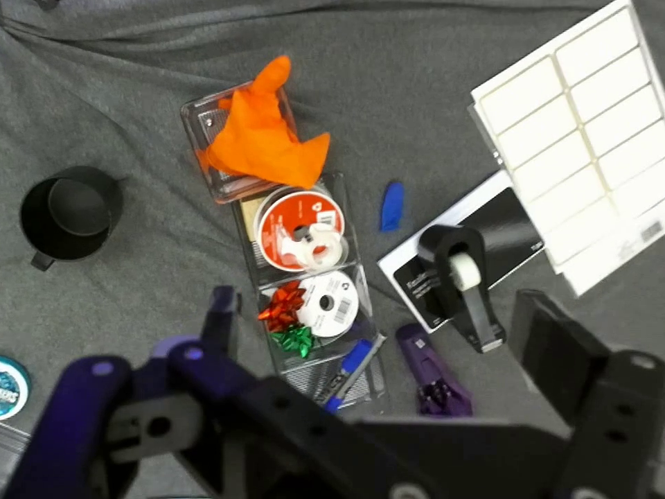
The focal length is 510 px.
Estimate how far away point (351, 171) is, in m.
0.594
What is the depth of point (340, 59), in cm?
56.4
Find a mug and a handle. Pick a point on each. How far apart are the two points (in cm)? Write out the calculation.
Mug: pixel (72, 205), depth ≈ 53.7 cm
Handle: pixel (41, 260), depth ≈ 49.3 cm
Gap in the image plane ≈ 5.9 cm
Depth gap = 53.7 − 49.3 = 4.4 cm
Straight-line distance = √(gap in the image plane² + depth gap²) = √(5.9² + 4.4²) = 7.4 cm
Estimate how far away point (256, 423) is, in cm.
8.6
